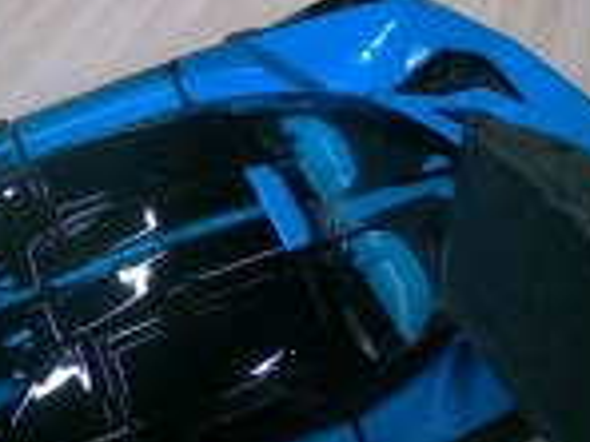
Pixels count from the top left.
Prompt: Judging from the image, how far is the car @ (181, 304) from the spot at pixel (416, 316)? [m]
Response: 0.027

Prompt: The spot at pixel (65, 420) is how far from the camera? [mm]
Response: 96

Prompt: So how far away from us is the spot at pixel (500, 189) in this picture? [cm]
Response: 8.8

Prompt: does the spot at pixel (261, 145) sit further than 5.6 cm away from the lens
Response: Yes.

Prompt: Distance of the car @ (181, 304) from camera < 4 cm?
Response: No.

